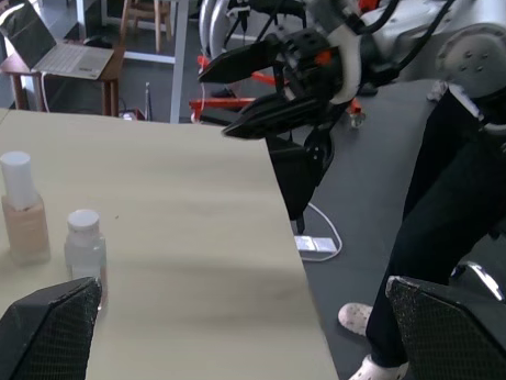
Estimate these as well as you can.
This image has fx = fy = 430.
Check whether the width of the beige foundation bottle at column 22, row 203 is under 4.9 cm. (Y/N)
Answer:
Y.
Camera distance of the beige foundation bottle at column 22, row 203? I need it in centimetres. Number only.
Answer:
37.7
